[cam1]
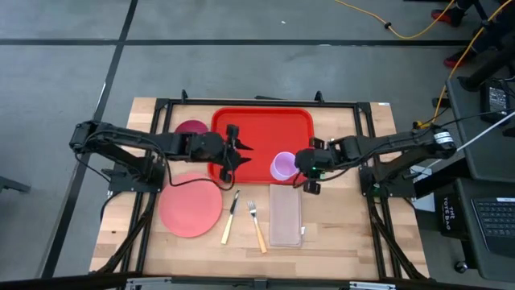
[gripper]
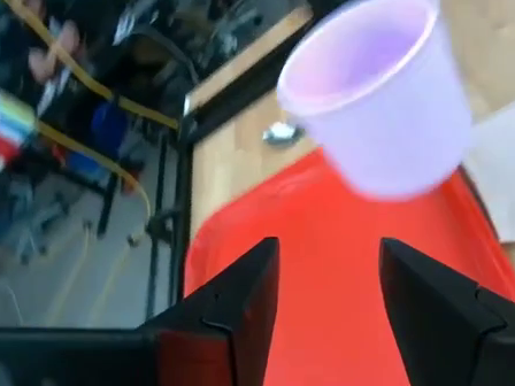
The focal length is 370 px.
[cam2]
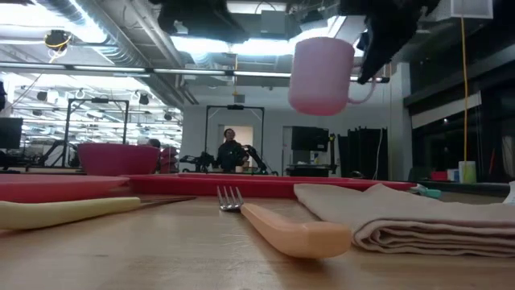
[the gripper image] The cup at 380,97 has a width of 0.085 metres.
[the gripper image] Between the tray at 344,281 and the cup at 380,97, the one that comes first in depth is the cup.
